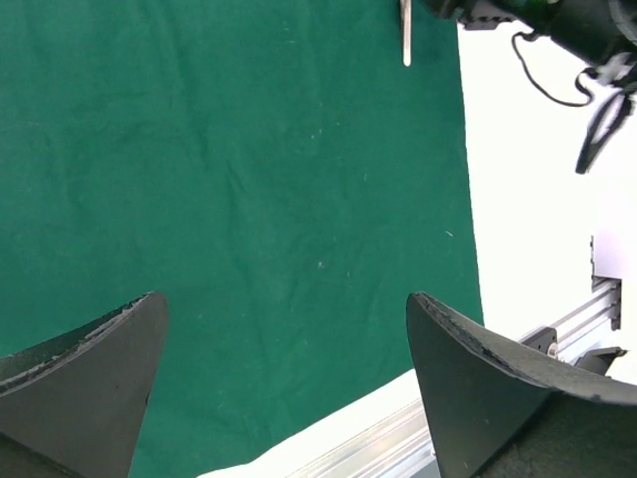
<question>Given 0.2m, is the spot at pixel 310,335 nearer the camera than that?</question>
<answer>No.</answer>
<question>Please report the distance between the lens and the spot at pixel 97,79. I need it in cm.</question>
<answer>29.7cm.</answer>
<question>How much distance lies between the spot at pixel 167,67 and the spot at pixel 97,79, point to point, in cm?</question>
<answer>5.1cm.</answer>
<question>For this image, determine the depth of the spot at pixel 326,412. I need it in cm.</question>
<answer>42.7cm.</answer>
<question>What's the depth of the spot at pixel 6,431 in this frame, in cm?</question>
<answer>6.7cm.</answer>
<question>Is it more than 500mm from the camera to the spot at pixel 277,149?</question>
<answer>No.</answer>
